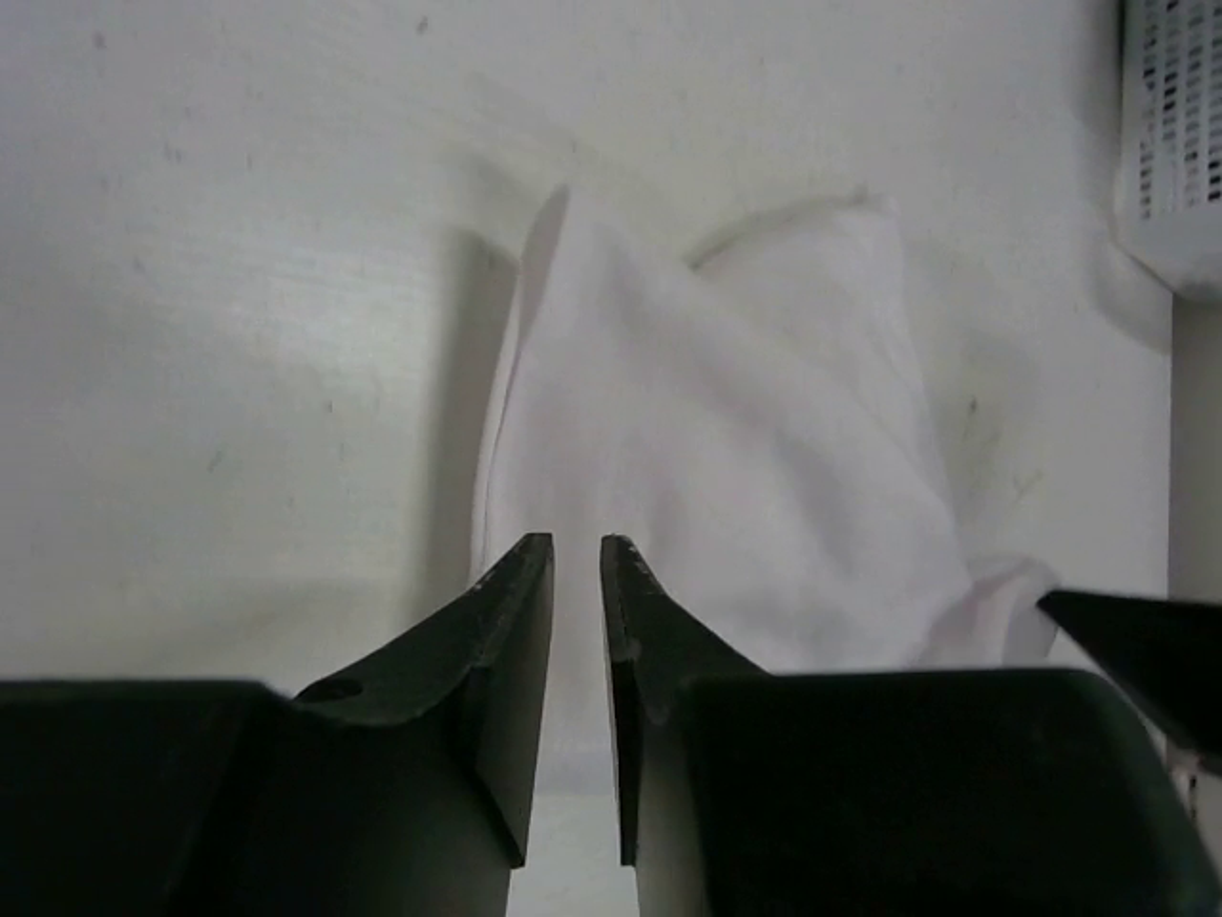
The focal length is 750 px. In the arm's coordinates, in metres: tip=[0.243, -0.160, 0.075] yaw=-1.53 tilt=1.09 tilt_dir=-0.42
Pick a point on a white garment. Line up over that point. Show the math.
White garment: at (728, 415)
Going straight down, the gripper lands at: (423, 538)
Error right in the image ≈ 0.100 m
Error up in the image ≈ 0.037 m
Image right, in the arm's axes = (cos(yaw), sin(yaw)) = (cos(-1.53), sin(-1.53)) = (0.041, -0.999)
Image up, in the arm's axes = (-sin(yaw), cos(yaw)) = (0.999, 0.041)
Move = error right × image right + error up × image up = 0.100 × (0.041, -0.999) + 0.037 × (0.999, 0.041) = (0.041, -0.098) m
Goal = tip + move = (0.243, -0.160) + (0.041, -0.098) = (0.284, -0.258) m
Length of the move = √(0.041² + (-0.098)²) = 0.106 m
Lined up before moving (within 0.02 m)? 0.106 ≥ 0.02, so no
